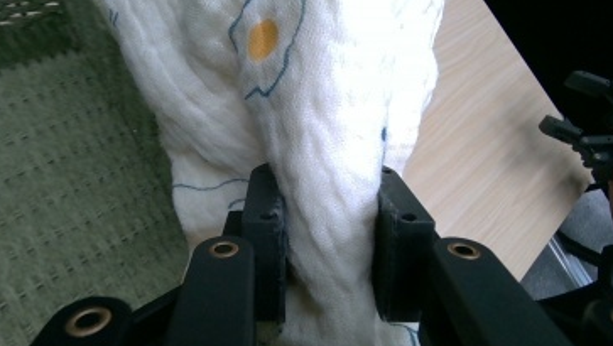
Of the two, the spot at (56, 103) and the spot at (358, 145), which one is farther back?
the spot at (56, 103)
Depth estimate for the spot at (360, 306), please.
8.7 centimetres
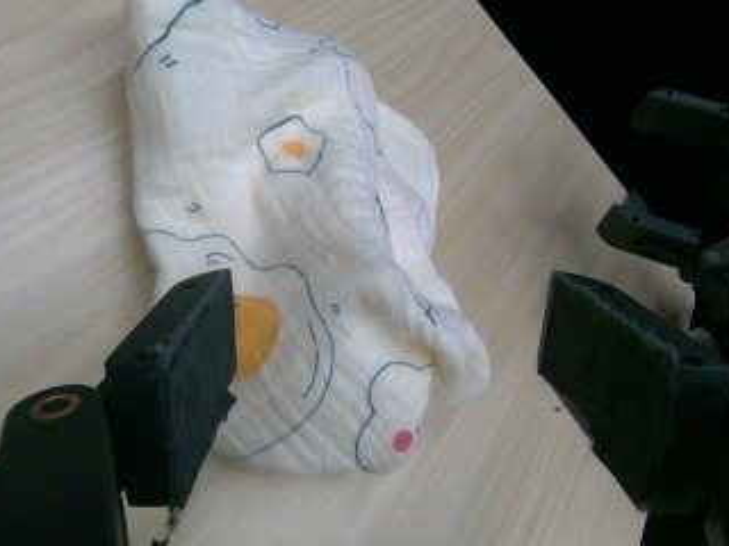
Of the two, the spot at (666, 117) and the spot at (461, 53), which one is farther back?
the spot at (461, 53)
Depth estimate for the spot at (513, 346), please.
25.9 centimetres
